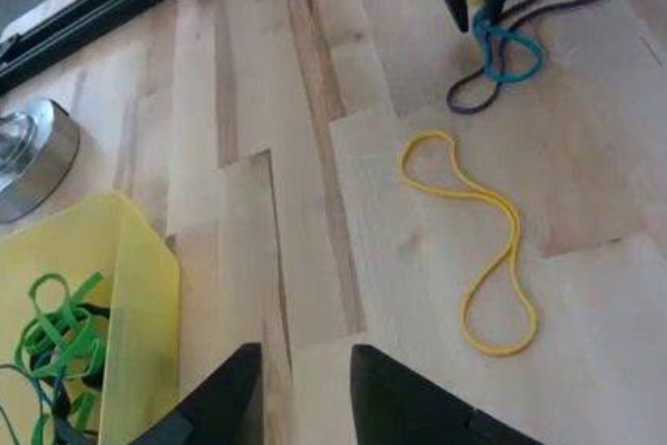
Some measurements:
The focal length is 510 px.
Query: Can you tell me the distance from the gripper's fingers to the bin (centimetres)? Answer in a sentence.
Result: The Euclidean distance from the gripper fingertips to the bin is 19.5cm.
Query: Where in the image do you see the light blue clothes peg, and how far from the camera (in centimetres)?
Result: I can't answer that: there isn't a light blue clothes peg in the photo.
